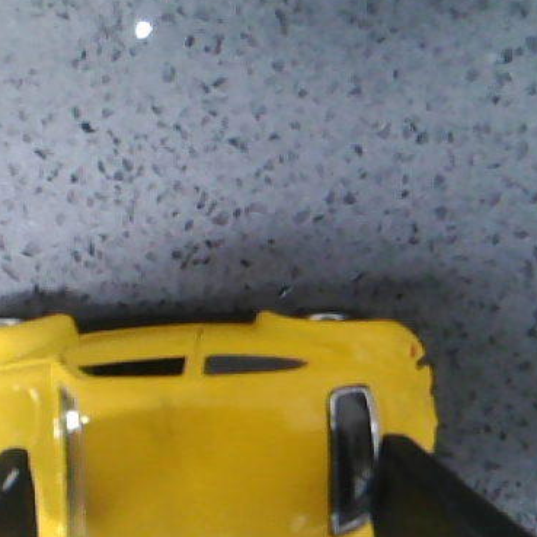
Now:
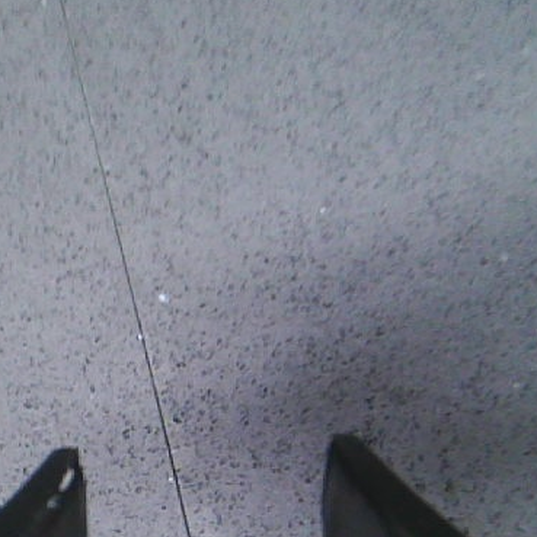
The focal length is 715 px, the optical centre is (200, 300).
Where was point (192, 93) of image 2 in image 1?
out of view
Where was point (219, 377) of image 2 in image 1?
out of view
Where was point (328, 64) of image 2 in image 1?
out of view
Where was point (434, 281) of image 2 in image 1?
out of view
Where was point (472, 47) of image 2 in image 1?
out of view
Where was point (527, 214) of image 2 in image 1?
out of view
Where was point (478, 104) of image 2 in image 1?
out of view
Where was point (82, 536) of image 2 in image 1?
on the gripper
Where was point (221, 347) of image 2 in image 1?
out of view
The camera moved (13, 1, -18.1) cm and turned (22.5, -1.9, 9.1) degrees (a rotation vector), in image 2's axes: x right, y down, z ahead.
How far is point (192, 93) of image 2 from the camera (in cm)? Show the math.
Same point in image 1: out of view, so can't triangulate
Depth ≈ 35.3 cm
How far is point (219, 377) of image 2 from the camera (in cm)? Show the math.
Same point in image 1: out of view, so can't triangulate
Depth ≈ 31.7 cm
